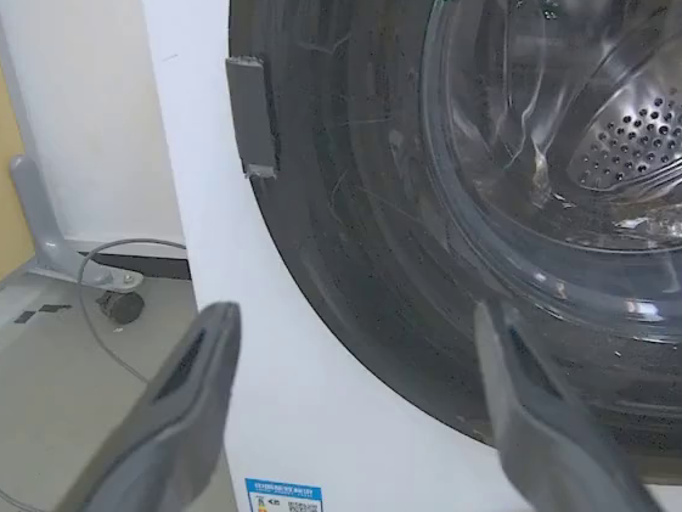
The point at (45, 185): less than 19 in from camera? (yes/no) no
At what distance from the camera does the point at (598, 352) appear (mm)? approx. 374 mm
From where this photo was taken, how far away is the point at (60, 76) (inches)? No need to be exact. approx. 38 in
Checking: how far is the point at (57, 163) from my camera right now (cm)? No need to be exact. approx. 105 cm
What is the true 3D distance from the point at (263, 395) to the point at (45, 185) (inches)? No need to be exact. approx. 31 in
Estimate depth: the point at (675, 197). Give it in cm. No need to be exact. approx. 37 cm
